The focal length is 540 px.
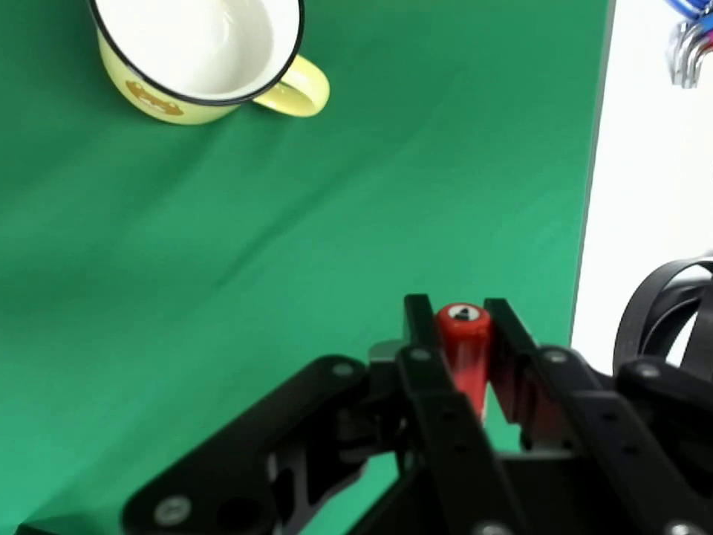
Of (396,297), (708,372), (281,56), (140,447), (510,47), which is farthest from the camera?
(708,372)

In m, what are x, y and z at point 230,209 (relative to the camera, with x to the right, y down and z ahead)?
(-0.079, -0.037, 0.343)

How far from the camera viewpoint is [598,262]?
500 millimetres

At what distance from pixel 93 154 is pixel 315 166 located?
0.133 m

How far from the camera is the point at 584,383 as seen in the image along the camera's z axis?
0.377 ft

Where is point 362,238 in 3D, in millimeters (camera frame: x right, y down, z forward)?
(4, -21, 385)

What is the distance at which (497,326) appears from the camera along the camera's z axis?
0.492 feet

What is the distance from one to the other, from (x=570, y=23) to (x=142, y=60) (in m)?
0.347

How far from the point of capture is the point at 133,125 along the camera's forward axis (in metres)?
0.315

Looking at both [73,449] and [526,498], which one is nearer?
[526,498]

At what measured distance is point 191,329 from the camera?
13.33 inches

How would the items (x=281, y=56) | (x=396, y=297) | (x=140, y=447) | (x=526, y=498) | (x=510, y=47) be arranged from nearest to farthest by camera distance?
(x=526, y=498) → (x=281, y=56) → (x=140, y=447) → (x=396, y=297) → (x=510, y=47)

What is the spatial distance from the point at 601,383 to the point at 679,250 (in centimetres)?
51.0

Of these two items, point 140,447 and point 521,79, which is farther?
point 521,79

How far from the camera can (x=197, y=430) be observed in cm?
34.4

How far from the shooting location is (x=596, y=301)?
1.650 feet

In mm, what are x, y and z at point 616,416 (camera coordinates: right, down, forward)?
(46, 27, 97)

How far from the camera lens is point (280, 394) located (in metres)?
0.110

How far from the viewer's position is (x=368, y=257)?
1.275 feet

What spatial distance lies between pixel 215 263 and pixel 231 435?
0.833 ft

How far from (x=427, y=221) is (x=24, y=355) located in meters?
0.272

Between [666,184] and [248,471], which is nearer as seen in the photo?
[248,471]
